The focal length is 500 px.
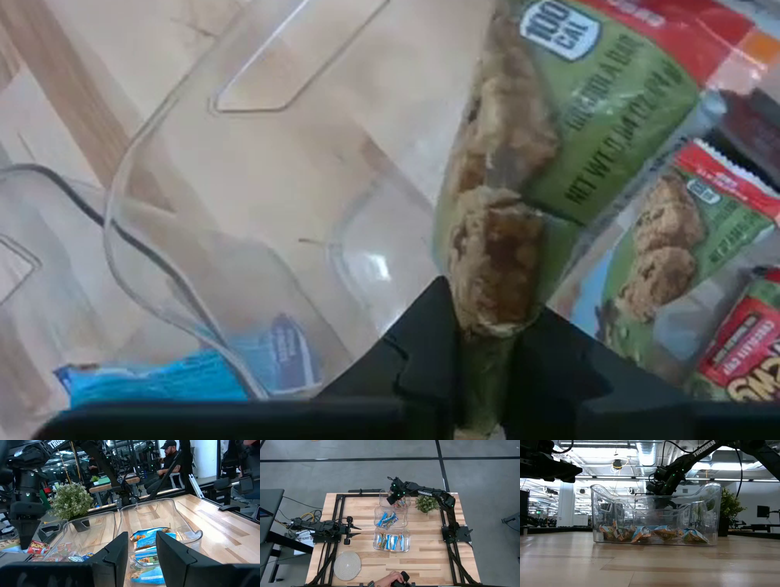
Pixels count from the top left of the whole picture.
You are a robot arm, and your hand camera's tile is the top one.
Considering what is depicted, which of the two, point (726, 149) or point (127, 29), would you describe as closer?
point (726, 149)

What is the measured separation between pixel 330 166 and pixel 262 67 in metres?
0.07

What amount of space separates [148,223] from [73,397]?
0.09 meters

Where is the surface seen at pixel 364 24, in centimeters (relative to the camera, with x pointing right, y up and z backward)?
(-1.2, 9.7, -24.6)

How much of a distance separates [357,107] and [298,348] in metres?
0.11

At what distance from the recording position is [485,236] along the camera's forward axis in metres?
0.08

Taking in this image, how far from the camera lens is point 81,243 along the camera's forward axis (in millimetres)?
293

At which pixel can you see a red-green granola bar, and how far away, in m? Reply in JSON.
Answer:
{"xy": [576, 98], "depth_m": 0.074}

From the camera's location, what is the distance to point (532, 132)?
0.251 ft

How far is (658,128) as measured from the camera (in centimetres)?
7.0

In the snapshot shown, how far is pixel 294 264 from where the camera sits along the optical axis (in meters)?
0.24

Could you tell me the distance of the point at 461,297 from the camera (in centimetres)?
8.1

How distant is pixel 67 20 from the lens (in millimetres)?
323

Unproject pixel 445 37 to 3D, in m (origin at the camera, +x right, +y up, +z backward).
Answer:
(0.026, 0.085, -0.230)

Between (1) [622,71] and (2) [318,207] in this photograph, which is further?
(2) [318,207]

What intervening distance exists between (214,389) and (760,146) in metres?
0.23

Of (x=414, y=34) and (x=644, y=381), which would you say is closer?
(x=644, y=381)

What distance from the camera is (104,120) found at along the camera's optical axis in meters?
0.30
